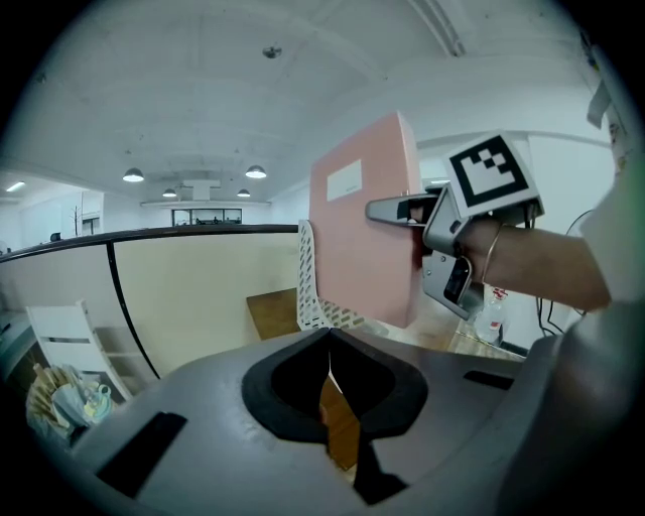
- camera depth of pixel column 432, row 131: 4.2 feet
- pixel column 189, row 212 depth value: 14.3 feet
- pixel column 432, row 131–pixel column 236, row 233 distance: 7.4 feet
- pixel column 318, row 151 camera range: 9.7 feet
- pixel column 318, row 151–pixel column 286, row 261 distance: 10.7 feet
